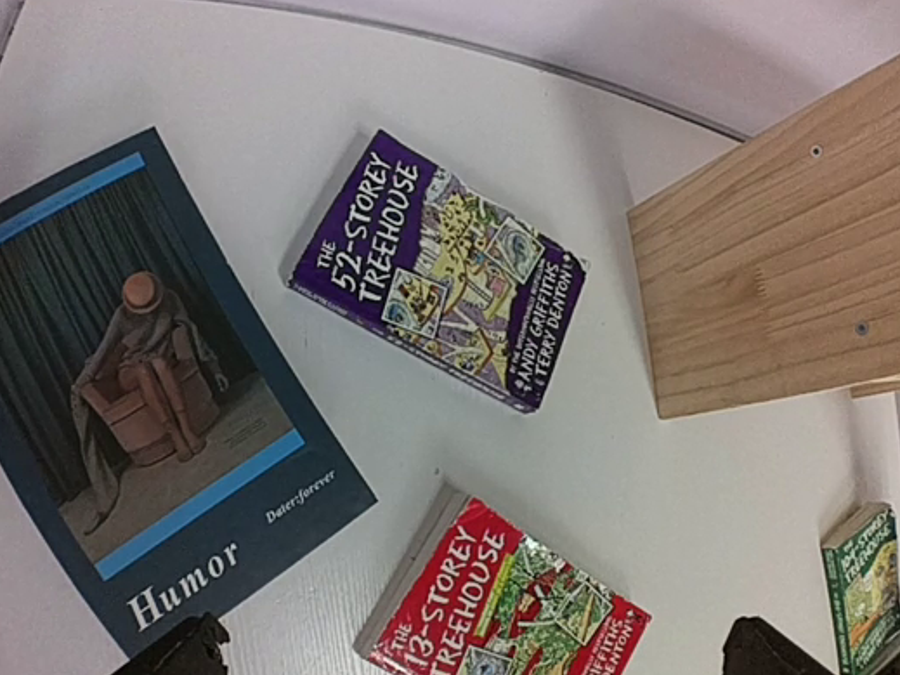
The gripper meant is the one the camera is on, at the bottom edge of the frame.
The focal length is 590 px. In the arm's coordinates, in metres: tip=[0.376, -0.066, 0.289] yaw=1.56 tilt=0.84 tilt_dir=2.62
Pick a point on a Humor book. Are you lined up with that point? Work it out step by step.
Humor book: pixel (132, 386)
Where the gripper would land if lowered straight down: (266, 551)
Gap right in the image: about -0.083 m
Gap up in the image: about 0.084 m
Image right, in the arm's axes = (cos(yaw), sin(yaw)) = (cos(1.56), sin(1.56)) = (0.011, 1.000)
Image up, in the arm's axes = (-sin(yaw), cos(yaw)) = (-1.000, 0.011)
Move = gap right * image right + gap up * image up = -0.083 * (0.011, 1.000) + 0.084 * (-1.000, 0.011) = (-0.085, -0.082) m
Goal = tip + move = (0.376, -0.066) + (-0.085, -0.082) = (0.291, -0.148) m
Length of the move = sqrt((-0.085)^2 + (-0.082)^2) = 0.118 m
Lined up (within 0.02 m)? 0.118 >= 0.02, so no
